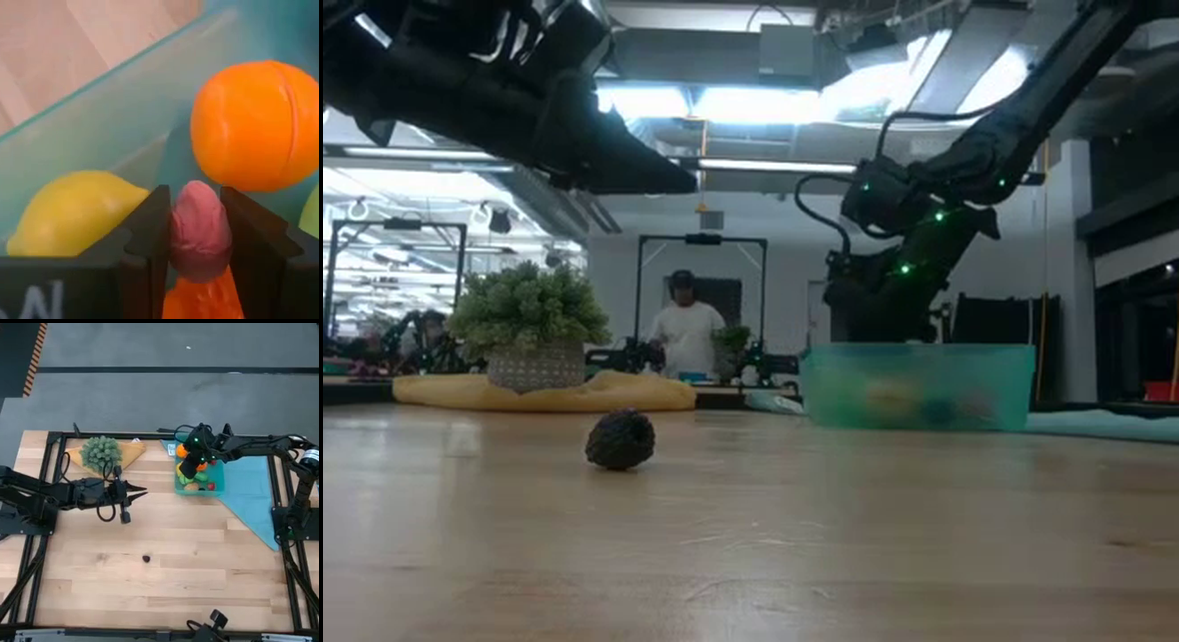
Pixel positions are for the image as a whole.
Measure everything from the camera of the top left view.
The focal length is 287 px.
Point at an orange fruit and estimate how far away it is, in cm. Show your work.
Position in the image: (261, 125)
Edges: (261, 62), (261, 191)
Size in the image = 191 - 62 = 129 px
True size ~ 4.9 cm
Distance = focal length * true size / size in the image = 287 * 4.9 / 129 = 10.9 cm
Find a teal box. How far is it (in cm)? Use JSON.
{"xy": [104, 115], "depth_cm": 15.5}
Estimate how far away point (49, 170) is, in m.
0.149
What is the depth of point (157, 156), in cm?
14.8
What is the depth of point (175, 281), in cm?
11.1
